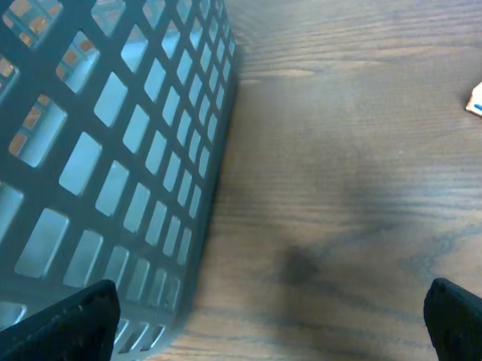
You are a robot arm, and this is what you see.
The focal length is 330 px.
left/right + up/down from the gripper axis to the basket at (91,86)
left by 0.08 m, up by 0.05 m
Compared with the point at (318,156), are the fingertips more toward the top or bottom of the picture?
bottom
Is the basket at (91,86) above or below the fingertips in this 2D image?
above
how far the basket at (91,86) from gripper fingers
approximately 0.11 m
